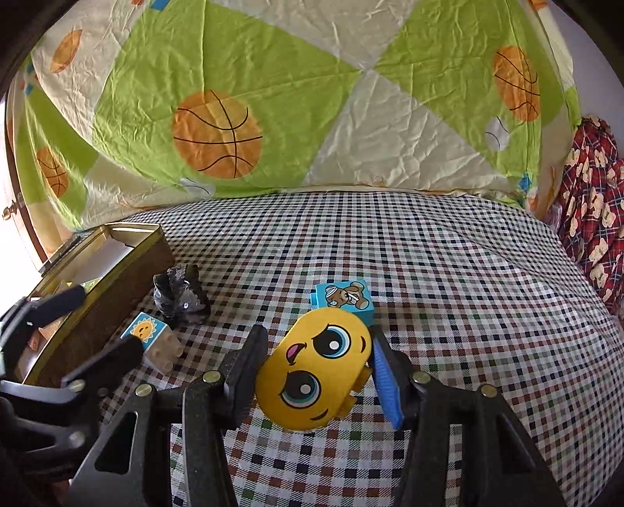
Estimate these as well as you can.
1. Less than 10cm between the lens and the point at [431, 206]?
Nope.
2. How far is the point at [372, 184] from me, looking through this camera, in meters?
Around 0.376m.
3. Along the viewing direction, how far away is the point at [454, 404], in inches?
Around 2.4in.
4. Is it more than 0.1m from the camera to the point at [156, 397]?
Nope.
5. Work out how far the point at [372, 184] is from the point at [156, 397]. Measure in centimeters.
Around 39.5cm.
